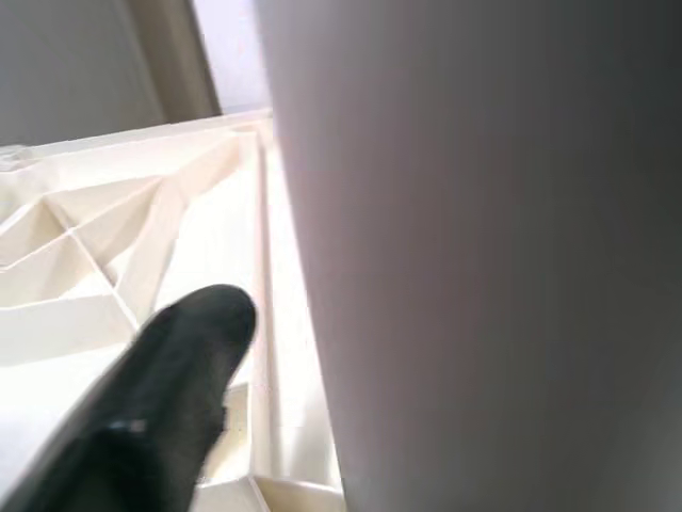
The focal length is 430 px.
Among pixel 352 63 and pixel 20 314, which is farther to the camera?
pixel 20 314

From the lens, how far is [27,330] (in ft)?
0.687

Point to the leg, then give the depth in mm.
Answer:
(480, 257), 52 mm

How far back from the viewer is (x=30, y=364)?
20.2cm

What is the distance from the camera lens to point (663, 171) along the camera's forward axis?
0.147 feet

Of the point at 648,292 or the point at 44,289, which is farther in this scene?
the point at 44,289

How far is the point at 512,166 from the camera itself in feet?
0.151

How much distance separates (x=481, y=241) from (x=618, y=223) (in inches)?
0.59

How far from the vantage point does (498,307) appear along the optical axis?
55mm

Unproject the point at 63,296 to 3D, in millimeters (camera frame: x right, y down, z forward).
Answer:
(-158, 26, 245)

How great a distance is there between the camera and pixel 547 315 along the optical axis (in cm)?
5.5

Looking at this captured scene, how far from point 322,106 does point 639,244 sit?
0.130 ft

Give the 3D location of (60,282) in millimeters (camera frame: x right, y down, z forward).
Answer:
(-166, 19, 255)

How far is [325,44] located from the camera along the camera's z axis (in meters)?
0.044

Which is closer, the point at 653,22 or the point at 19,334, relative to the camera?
the point at 653,22

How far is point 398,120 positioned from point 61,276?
0.910 feet

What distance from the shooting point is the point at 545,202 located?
1.88 inches
